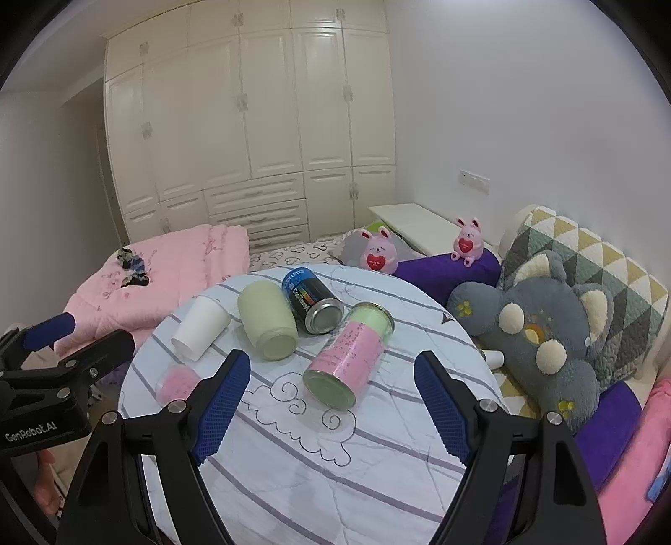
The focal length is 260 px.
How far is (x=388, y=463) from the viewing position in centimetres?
21.3

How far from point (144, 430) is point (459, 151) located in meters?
1.625

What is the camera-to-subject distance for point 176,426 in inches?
2.45

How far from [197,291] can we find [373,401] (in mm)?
824

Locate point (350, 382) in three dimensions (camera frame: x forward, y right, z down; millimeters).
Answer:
(243, 20, 93)

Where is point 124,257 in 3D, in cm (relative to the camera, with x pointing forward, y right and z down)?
(103.5, -108.0, -15.6)

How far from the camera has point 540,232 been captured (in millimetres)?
673

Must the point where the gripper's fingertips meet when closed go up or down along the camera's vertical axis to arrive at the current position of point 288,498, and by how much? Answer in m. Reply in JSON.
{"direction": "down", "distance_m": 0.167}

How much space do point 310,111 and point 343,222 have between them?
0.971 m

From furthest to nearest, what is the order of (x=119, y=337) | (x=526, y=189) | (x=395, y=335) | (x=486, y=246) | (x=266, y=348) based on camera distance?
(x=486, y=246), (x=526, y=189), (x=395, y=335), (x=266, y=348), (x=119, y=337)

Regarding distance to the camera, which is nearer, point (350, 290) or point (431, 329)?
point (431, 329)

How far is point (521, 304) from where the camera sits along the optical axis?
2.010 ft

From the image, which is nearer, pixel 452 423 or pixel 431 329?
pixel 452 423

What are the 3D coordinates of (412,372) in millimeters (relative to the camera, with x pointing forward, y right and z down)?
(312, 106, 111)

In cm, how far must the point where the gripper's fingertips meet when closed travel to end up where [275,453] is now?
18.5

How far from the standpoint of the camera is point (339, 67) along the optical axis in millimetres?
1442

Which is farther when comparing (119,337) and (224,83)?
(224,83)

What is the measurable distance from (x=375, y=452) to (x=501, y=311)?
0.661m

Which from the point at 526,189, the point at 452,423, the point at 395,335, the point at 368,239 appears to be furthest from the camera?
the point at 526,189

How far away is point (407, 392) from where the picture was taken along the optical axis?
28.9 centimetres

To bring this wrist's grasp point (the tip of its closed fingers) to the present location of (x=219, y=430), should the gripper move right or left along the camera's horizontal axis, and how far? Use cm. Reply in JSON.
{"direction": "left", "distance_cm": 4.1}

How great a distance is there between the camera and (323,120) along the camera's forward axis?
1671mm

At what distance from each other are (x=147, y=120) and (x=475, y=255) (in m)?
2.276

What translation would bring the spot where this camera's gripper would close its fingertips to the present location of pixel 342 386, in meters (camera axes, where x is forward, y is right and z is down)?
(0.116, 0.011, 0.062)

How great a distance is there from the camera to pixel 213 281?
0.986 meters

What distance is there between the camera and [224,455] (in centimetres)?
22.4

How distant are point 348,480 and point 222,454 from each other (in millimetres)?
139
